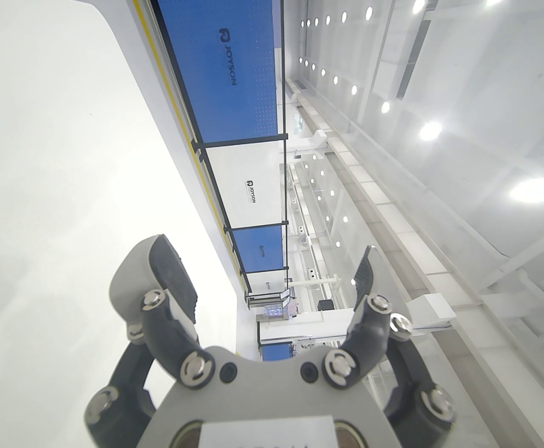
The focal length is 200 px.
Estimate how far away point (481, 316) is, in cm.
248.1
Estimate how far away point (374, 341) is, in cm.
6.7
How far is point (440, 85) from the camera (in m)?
2.71
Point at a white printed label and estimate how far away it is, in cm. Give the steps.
Position in the image: (304, 431)
Opposite edges: (201, 431), (335, 431)
Apparent span = 335 − 201 = 134 px
Physical span ≈ 3.2 cm
Depth = focal length × physical span / apparent span = 200 × 3.2 / 134 = 4.8 cm
